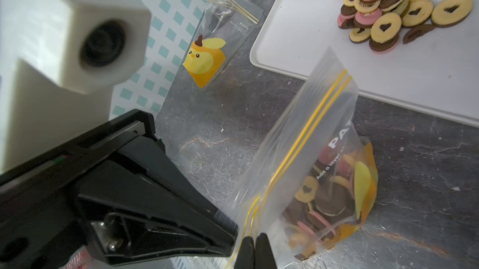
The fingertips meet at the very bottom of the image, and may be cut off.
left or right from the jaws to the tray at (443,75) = right
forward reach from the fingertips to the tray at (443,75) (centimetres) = 14
